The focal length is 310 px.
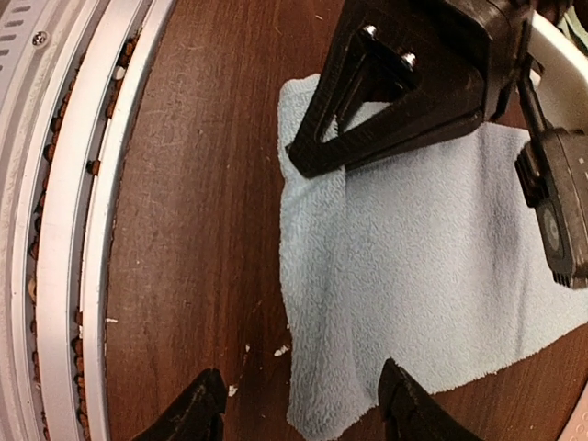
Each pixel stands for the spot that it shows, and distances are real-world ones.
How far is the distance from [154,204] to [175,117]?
0.04 metres

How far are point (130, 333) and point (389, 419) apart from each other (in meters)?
0.12

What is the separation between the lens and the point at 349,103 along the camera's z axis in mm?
131

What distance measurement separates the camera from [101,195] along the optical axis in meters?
0.13

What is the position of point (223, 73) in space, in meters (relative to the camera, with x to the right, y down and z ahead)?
(-0.038, -0.075, 0.145)

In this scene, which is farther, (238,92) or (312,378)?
(238,92)

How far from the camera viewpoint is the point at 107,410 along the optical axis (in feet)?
0.40

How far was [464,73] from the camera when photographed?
82 mm

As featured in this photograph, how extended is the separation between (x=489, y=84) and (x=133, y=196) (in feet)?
0.51

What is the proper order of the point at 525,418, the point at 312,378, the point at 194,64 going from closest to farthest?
1. the point at 312,378
2. the point at 194,64
3. the point at 525,418

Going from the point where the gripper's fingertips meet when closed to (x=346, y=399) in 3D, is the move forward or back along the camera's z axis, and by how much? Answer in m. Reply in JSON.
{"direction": "forward", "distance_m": 0.031}

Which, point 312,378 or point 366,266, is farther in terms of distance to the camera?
point 366,266

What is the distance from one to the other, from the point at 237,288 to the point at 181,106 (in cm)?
9.3

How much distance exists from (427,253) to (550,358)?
7.42 inches

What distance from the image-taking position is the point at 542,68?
0.262ft

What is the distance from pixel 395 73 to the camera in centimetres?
12.0

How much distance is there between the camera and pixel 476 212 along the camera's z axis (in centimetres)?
15.8

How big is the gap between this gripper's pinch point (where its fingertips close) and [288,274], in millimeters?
45

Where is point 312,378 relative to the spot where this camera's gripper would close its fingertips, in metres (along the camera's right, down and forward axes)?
(0.004, 0.011, 0.023)

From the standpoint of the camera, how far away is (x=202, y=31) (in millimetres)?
143

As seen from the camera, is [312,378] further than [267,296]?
No

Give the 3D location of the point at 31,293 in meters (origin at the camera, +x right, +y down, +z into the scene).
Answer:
(-0.139, 0.039, 0.118)

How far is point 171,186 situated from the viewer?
13.7cm

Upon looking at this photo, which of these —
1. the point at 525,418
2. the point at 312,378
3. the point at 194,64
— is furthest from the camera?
the point at 525,418

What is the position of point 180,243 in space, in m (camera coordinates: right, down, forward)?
(-0.055, 0.012, 0.137)

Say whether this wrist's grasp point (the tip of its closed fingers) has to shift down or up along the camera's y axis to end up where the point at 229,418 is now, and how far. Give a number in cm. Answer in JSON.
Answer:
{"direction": "down", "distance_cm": 4.9}

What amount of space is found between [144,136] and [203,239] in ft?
0.19
